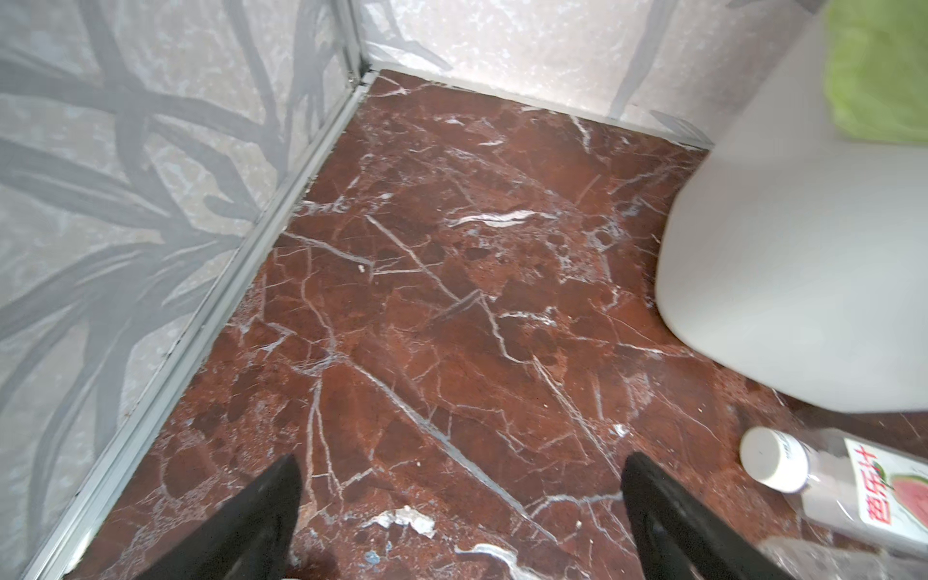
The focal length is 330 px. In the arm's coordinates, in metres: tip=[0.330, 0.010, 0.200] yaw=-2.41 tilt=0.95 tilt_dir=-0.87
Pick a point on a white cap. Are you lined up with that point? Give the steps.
White cap: at (775, 460)
Spot straight below the gripper: (447, 473)
Gap right in the picture ≈ 0.243 m
Gap up in the picture ≈ 0.006 m
Picture right, in the arm's axes = (cos(yaw), sin(yaw)) = (cos(-2.41), sin(-2.41)) = (-0.744, -0.668)
Picture up, in the arm's axes = (-sin(yaw), cos(yaw)) = (0.668, -0.744)
Move = gap right × picture right + gap up × picture up = 0.243 × (-0.744, -0.668) + 0.006 × (0.668, -0.744) = (-0.177, -0.167) m
Target = tip + move = (0.330, 0.010) + (-0.177, -0.167) = (0.153, -0.157) m
Length of the move = √((-0.177)² + (-0.167)²) = 0.243 m
Lined up (within 0.02 m)? 0.243 ≥ 0.02, so no
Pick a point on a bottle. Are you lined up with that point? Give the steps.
Bottle: at (823, 472)
Spot straight below the gripper: (447, 473)
Gap right in the picture ≈ 0.270 m
Gap up in the picture ≈ -0.002 m
Picture right, in the arm's axes = (cos(yaw), sin(yaw)) = (cos(-2.41), sin(-2.41)) = (-0.744, -0.668)
Picture up, in the arm's axes = (-sin(yaw), cos(yaw)) = (0.668, -0.744)
Move = gap right × picture right + gap up × picture up = 0.270 × (-0.744, -0.668) + (-0.002) × (0.668, -0.744) = (-0.202, -0.179) m
Target = tip + move = (0.330, 0.010) + (-0.202, -0.179) = (0.128, -0.169) m
Length of the move = √((-0.202)² + (-0.179)²) = 0.270 m
Lined up (within 0.02 m)? 0.270 ≥ 0.02, so no
